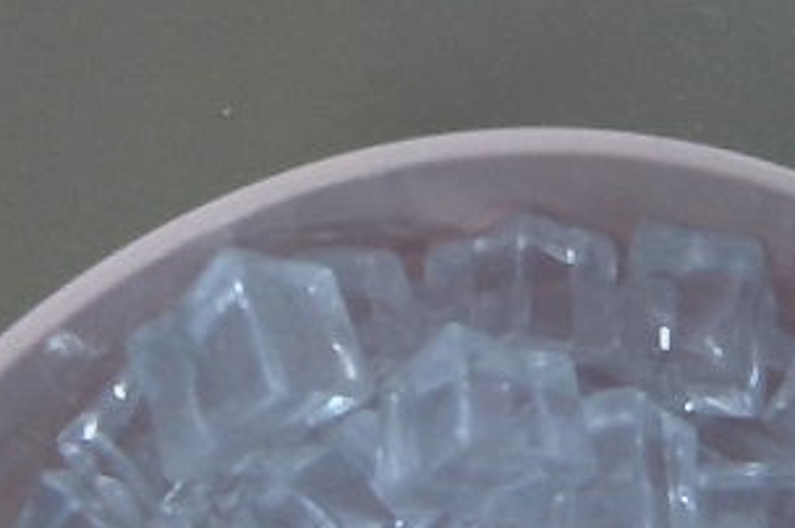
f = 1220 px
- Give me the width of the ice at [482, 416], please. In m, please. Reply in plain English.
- The estimated width of the ice at [482, 416] is 0.030 meters.
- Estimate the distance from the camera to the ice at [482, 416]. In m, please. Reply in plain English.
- Seen from the camera, the ice at [482, 416] lies at a depth of 0.176 meters.
